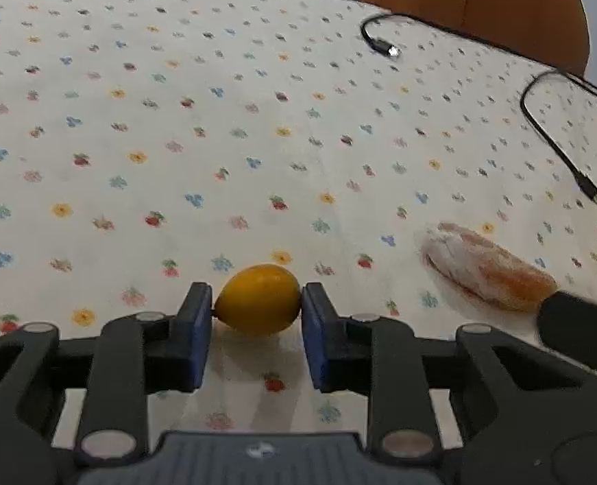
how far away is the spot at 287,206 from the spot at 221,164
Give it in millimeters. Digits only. 37
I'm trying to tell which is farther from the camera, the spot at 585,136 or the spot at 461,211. spot at 585,136
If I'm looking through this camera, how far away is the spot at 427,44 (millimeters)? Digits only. 427
